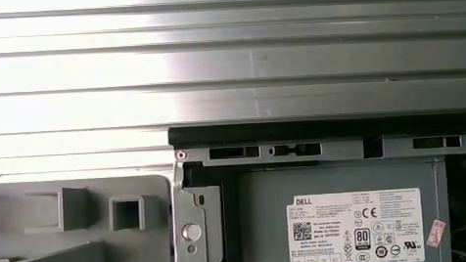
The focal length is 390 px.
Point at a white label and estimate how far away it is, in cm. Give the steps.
Location: (368, 227)
Endpoints: (287, 234), (422, 224)
Apparent size = sqrt((422 - 287)^2 + (234 - 224)^2) = 135 px
Real size: about 7.7 cm
Distance = focal length * real size / apparent size = 390 * 7.7 / 135 = 22.2 cm
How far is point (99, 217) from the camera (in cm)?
36.9
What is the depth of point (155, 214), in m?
0.354
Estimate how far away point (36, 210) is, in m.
0.367
